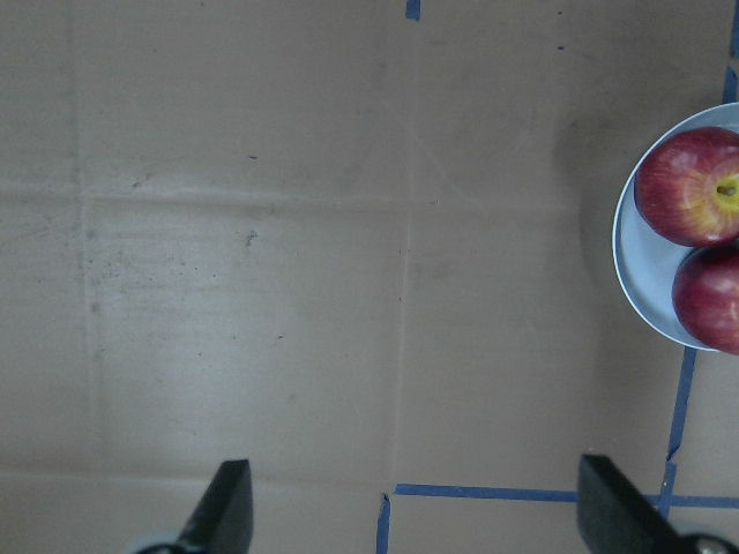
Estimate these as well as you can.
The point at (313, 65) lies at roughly 38.8 cm from the camera.
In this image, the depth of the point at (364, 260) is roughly 41.4 cm.
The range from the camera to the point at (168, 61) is 38.7 cm.
